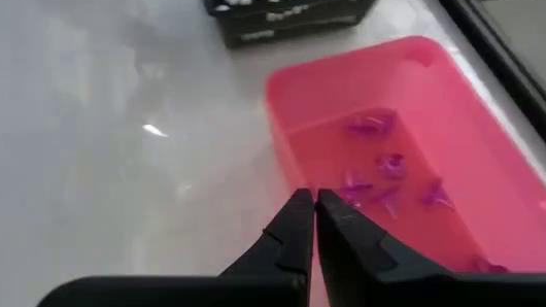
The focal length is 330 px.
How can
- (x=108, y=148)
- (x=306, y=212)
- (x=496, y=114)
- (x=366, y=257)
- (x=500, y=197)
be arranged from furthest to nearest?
(x=496, y=114), (x=108, y=148), (x=500, y=197), (x=306, y=212), (x=366, y=257)

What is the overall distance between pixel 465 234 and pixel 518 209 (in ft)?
0.14

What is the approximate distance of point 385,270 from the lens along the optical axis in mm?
59

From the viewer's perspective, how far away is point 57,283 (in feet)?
0.67

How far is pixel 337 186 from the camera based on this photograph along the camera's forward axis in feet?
0.78

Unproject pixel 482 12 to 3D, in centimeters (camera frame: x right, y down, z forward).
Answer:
(20.4, -13.7, 31.4)

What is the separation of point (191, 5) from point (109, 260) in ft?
0.77

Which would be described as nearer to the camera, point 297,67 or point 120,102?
point 297,67

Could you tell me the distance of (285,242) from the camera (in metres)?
0.07

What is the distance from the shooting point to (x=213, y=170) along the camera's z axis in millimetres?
243

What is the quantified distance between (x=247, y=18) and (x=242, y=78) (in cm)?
4.8

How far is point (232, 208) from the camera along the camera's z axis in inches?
9.09

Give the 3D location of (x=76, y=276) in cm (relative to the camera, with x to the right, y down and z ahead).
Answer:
(-11.9, 7.5, 20.7)

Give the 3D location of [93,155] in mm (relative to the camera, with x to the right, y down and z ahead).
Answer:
(-128, 1, 245)

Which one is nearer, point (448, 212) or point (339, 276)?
point (339, 276)

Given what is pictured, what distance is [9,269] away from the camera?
8.21 inches

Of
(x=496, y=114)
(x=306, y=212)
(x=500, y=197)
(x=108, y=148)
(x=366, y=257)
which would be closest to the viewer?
(x=366, y=257)

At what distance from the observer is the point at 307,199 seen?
0.319ft

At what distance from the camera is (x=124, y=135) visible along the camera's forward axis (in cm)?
25.3

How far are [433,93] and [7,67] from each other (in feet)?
1.08

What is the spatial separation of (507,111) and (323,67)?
0.18 metres

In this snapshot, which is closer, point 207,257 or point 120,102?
point 207,257

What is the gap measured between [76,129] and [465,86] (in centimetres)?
27.2
